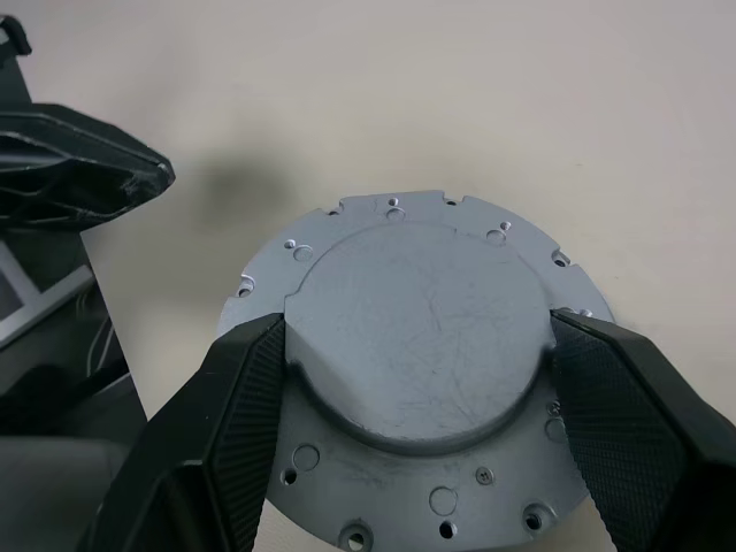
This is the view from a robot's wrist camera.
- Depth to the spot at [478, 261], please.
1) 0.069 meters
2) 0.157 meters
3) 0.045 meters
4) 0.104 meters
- 4
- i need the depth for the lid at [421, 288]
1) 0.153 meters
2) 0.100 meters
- 2
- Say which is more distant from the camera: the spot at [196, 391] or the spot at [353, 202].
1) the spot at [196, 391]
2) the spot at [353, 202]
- 2
